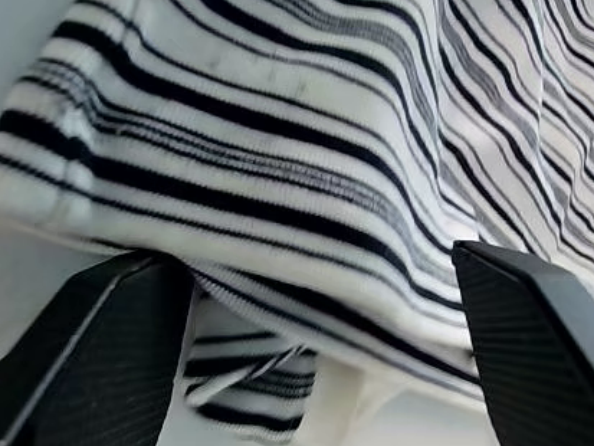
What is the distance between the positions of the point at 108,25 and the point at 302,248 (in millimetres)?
54

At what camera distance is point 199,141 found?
0.085m

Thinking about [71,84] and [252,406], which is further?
[252,406]

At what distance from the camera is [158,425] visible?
0.083 m

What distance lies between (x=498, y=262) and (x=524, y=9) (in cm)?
11.5

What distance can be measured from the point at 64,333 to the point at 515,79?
15.3 cm

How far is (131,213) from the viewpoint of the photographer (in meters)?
0.082

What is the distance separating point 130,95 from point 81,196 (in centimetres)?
2.1

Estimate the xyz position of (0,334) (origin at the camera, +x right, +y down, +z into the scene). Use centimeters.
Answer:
(-5.5, 2.1, 8.5)

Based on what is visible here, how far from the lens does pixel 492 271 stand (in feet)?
0.245

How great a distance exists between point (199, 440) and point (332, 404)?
0.036 meters

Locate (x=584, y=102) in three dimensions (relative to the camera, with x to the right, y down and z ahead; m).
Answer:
(0.134, -0.056, 0.195)

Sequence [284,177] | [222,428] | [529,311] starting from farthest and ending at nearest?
[222,428], [284,177], [529,311]

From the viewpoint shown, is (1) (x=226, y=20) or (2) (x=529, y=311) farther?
(1) (x=226, y=20)

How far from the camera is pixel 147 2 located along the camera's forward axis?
85mm

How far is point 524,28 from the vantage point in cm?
14.6

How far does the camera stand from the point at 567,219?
0.196 metres

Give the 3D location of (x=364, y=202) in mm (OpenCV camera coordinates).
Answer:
(14, -4, 89)

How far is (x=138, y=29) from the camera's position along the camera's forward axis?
84 mm

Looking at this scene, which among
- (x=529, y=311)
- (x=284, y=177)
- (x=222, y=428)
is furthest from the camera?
(x=222, y=428)

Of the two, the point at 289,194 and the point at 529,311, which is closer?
the point at 529,311

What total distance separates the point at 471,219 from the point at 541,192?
0.042 metres

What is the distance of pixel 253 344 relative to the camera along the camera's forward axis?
98mm
